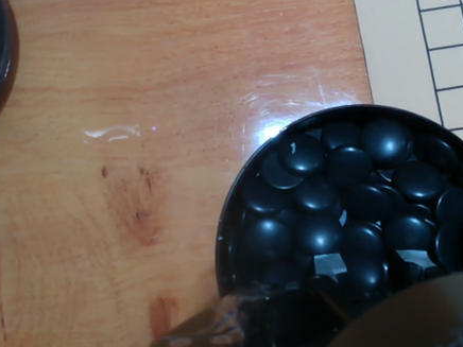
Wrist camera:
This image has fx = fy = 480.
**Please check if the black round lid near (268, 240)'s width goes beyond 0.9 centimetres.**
yep

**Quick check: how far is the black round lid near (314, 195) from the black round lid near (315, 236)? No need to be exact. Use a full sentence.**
The black round lid near (314, 195) and the black round lid near (315, 236) are 2 centimetres apart.

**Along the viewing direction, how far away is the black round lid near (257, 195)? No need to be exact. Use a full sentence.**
Seen from the camera, the black round lid near (257, 195) lies at a depth of 22 centimetres.

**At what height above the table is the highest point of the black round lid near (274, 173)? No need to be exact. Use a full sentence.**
The top of the black round lid near (274, 173) is 4 centimetres above the table.

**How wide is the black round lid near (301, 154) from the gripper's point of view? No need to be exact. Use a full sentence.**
The physical width of the black round lid near (301, 154) comes out to 2 centimetres.

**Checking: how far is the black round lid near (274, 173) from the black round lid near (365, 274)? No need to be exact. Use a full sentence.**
Going straight from the black round lid near (274, 173) to the black round lid near (365, 274) covers 6 centimetres.

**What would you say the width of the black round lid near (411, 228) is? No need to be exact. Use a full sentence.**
To grasp the black round lid near (411, 228), the gripper must open about 2 centimetres.

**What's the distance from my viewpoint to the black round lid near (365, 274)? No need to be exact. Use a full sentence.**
The camera sees the black round lid near (365, 274) at a depth of 21 centimetres.

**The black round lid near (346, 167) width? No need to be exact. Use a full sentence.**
The real width of the black round lid near (346, 167) is roughly 2 centimetres.

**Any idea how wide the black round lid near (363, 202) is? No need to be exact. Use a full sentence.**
A gripper closing on the black round lid near (363, 202) needs an opening of about 2 centimetres.

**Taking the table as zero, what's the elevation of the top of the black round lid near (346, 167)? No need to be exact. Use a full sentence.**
Measured up from the table, the highest point of the black round lid near (346, 167) is at 4 centimetres.

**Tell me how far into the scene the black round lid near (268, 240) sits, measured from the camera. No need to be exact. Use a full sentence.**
In this image, the depth of the black round lid near (268, 240) is roughly 22 centimetres.

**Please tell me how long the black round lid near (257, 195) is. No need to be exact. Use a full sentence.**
At full length, the black round lid near (257, 195) measures close to 2 centimetres.

